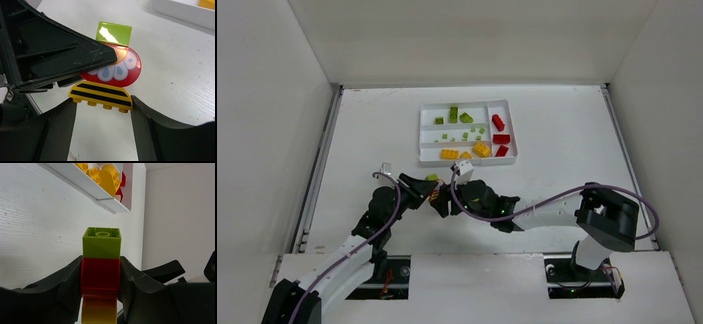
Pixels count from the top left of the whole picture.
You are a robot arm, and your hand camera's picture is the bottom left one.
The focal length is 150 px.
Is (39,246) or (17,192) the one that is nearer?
(17,192)

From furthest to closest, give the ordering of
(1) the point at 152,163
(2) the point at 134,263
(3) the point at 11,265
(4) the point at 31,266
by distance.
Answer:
(1) the point at 152,163
(2) the point at 134,263
(4) the point at 31,266
(3) the point at 11,265

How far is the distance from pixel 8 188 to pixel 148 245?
760 mm

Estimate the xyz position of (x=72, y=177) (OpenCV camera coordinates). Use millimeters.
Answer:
(-57, -107, 241)

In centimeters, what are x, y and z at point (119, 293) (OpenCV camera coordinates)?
(1.1, 4.4, 12.9)

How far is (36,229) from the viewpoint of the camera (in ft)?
0.651

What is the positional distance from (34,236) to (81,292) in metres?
0.119

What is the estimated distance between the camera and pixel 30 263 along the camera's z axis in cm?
19.2

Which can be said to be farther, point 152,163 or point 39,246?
point 152,163

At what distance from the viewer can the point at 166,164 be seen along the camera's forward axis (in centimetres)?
81.6

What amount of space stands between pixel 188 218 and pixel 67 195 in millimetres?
716

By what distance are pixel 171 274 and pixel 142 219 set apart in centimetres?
61.8

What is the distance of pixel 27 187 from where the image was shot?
0.184 meters

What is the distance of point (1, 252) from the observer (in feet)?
0.525

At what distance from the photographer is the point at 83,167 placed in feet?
0.819

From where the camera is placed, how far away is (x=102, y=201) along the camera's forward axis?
34.5 centimetres

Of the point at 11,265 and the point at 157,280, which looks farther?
the point at 157,280

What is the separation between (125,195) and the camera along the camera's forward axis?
1.473ft

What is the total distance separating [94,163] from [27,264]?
248 millimetres

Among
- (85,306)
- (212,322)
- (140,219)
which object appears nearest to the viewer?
(212,322)

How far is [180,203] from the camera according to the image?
791 mm

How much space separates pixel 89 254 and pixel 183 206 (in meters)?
0.807

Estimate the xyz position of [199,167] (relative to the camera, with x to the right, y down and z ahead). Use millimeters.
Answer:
(488, -404, 765)
